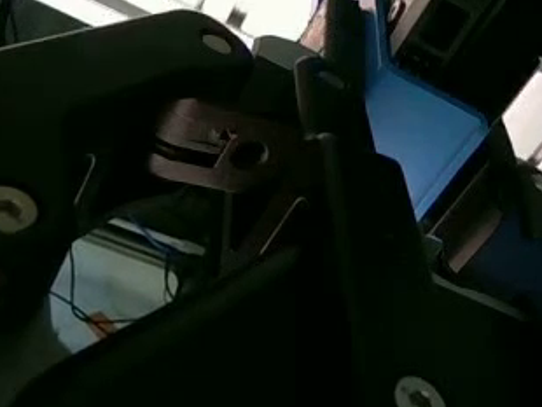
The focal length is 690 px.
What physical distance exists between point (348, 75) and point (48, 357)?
0.069 metres

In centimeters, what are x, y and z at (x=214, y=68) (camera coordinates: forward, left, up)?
(10.4, 0.8, 2.0)

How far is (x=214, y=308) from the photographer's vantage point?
75 mm

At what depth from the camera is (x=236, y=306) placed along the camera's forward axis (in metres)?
0.076

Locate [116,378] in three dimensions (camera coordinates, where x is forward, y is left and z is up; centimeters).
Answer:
(6.5, 1.3, -1.5)

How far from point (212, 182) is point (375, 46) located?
0.150ft

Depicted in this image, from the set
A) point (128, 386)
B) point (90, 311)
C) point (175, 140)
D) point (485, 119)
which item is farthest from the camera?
point (90, 311)

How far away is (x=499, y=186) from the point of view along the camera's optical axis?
4.90 inches

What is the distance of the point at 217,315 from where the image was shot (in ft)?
0.245

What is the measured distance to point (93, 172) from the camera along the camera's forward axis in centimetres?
9.8

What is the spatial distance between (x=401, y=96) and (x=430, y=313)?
0.058 m

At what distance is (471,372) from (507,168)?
0.184ft

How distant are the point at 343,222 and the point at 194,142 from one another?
34mm

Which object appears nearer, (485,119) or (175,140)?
(175,140)

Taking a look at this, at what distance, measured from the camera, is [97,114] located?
0.092 metres

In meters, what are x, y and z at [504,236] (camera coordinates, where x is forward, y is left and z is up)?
(0.114, -0.039, -0.006)

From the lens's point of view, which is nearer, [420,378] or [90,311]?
[420,378]

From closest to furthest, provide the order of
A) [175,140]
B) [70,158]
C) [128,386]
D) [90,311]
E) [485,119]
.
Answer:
[128,386]
[70,158]
[175,140]
[485,119]
[90,311]

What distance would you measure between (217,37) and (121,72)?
2.1cm

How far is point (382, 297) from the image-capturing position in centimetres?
7.5

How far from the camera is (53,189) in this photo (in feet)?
0.253

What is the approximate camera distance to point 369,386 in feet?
0.215

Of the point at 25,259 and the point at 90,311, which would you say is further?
the point at 90,311
